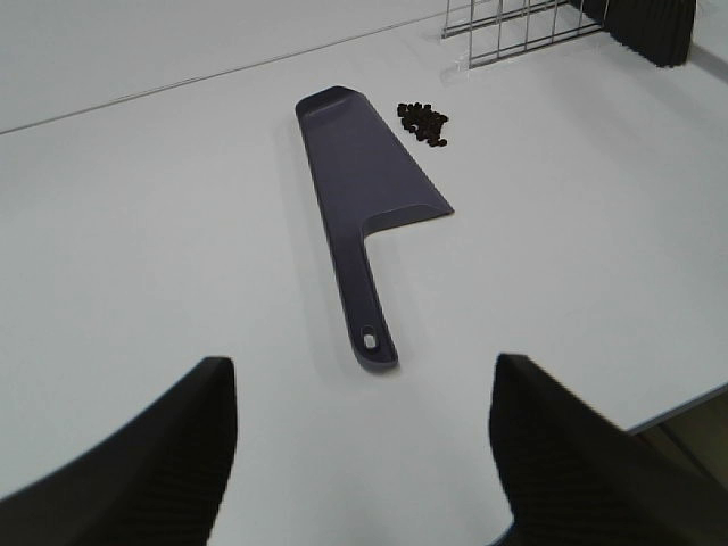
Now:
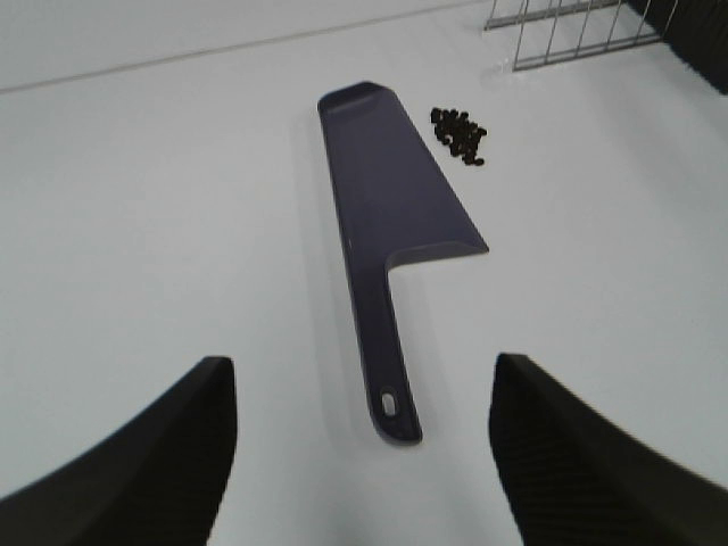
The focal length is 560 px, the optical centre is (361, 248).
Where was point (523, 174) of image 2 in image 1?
[482, 148]
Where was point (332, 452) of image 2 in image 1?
[320, 385]
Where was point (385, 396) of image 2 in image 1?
[365, 335]
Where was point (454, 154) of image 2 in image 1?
[420, 138]
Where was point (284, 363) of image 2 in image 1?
[275, 318]
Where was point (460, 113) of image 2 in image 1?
[423, 105]
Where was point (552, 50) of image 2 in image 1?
[502, 46]
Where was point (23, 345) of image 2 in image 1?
[42, 325]
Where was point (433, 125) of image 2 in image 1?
[400, 118]
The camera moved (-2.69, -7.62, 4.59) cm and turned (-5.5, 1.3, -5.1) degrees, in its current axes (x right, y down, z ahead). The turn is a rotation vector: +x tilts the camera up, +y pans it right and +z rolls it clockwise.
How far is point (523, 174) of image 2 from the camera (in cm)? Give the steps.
Same point in image 1: (482, 148)
Lens distortion: small
With the camera's turn undone = (482, 148) rotated by (5.5, -1.3, 5.1) degrees = (482, 103)
Parallax in y = 103 - 174 = -71 px
Pixels from centre = 103 - 248 = -145 px
Depth = (focal length × move down - pixels from centre × move ahead) / parallax = (560 × (-7.62) - (-145) × 4.59) / (-71) = (-4267.2 - (-665.55)) / (-71) = -3601.65 / (-71) = 50.7 cm
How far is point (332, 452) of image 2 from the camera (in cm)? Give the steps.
Same point in image 1: (320, 385)
Lens distortion: small
With the camera's turn undone = (320, 385) rotated by (5.5, -1.3, 5.1) degrees = (299, 325)
Parallax in y = 325 - 452 = -127 px
Pixels from centre = 325 - 248 = 77 px
Depth = (focal length × move down - pixels from centre × move ahead) / parallax = (560 × (-7.62) - 77 × 4.59) / (-127) = (-4267.2 - 353.43) / (-127) = -4620.63 / (-127) = 36.4 cm
